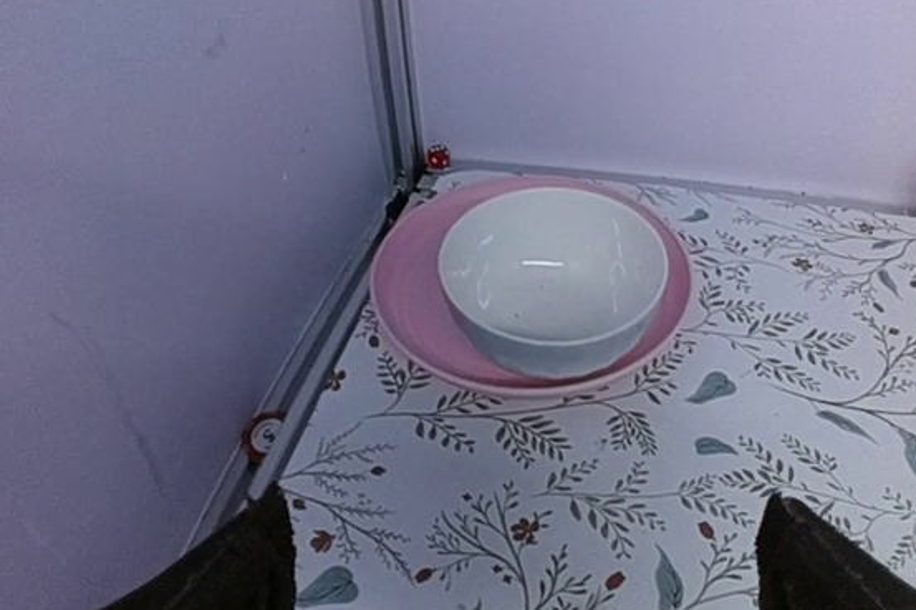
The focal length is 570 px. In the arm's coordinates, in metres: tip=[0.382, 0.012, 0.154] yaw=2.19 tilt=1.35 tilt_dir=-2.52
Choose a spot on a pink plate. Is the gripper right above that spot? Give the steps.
Pink plate: pixel (414, 309)
Where the gripper would land: below the image
Gap right in the image ~ -0.068 m
Gap up in the image ~ 0.196 m
Image right, in the arm's axes = (cos(yaw), sin(yaw)) = (cos(2.19), sin(2.19)) = (-0.580, 0.814)
Image up, in the arm's axes = (-sin(yaw), cos(yaw)) = (-0.814, -0.580)
Move = gap right * image right + gap up * image up = -0.068 * (-0.580, 0.814) + 0.196 * (-0.814, -0.580) = (-0.120, -0.169) m
New position = tip + move = (0.382, 0.012) + (-0.120, -0.169) = (0.262, -0.157) m
Distance to move = sqrt((-0.120)**2 + (-0.169)**2) = 0.207 m
Lined up (within 0.02 m)? 0.207 >= 0.02, so no
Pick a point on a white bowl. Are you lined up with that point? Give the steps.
White bowl: pixel (552, 275)
Where the gripper would land: below the image
Gap right in the image ~ 0.013 m
Gap up in the image ~ 0.208 m
Image right, in the arm's axes = (cos(yaw), sin(yaw)) = (cos(2.19), sin(2.19)) = (-0.580, 0.814)
Image up, in the arm's axes = (-sin(yaw), cos(yaw)) = (-0.814, -0.580)
Move = gap right * image right + gap up * image up = 0.013 * (-0.580, 0.814) + 0.208 * (-0.814, -0.580) = (-0.177, -0.110) m
New position = tip + move = (0.382, 0.012) + (-0.177, -0.110) = (0.205, -0.098) m
Distance to move = sqrt((-0.177)**2 + (-0.110)**2) = 0.208 m
Lined up (within 0.02 m)? 0.208 >= 0.02, so no
